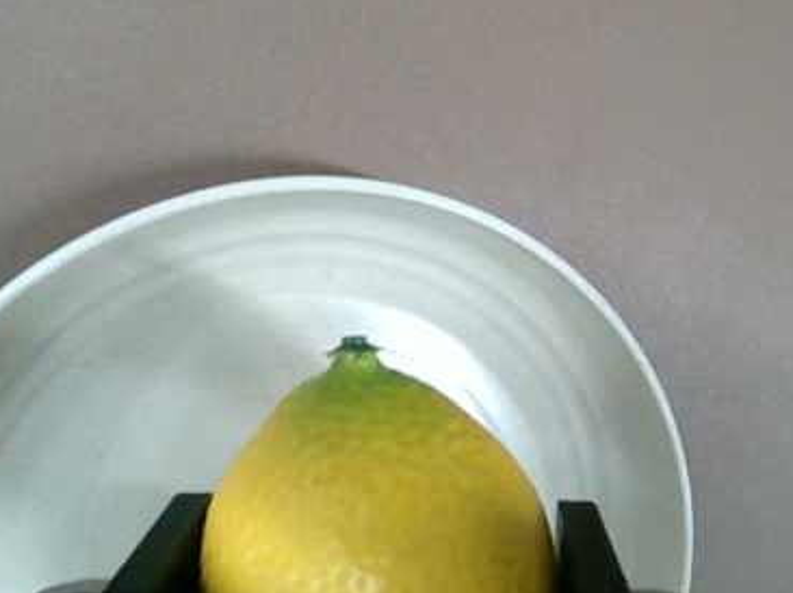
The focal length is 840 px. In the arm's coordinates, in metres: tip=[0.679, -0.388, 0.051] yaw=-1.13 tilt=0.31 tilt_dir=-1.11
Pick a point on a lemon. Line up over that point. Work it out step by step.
Lemon: pixel (375, 572)
Spot straight below the gripper: (385, 560)
Error right in the picture ≈ -0.011 m
Error up in the picture ≈ 0.019 m
Picture right, in the arm's axes = (cos(yaw), sin(yaw)) = (cos(-1.13), sin(-1.13)) = (0.427, -0.904)
Picture up, in the arm's axes = (-sin(yaw), cos(yaw)) = (0.904, 0.427)
Move = error right · picture right + error up · picture up = -0.011 · (0.427, -0.904) + 0.019 · (0.904, 0.427) = (0.012, 0.018) m
New position = tip + move = (0.679, -0.388) + (0.012, 0.018) = (0.691, -0.370) m
Length of the move = √(0.012² + 0.018²) = 0.022 m
Already lined up (within 0.02 m)? 0.022 ≥ 0.02, so no
